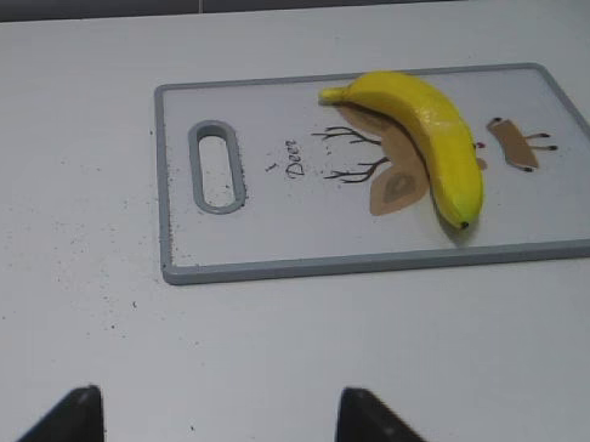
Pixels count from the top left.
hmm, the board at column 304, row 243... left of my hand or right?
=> The board at column 304, row 243? right.
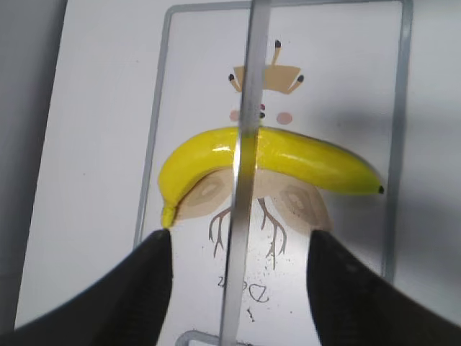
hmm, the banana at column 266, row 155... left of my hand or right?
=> The banana at column 266, row 155? right.
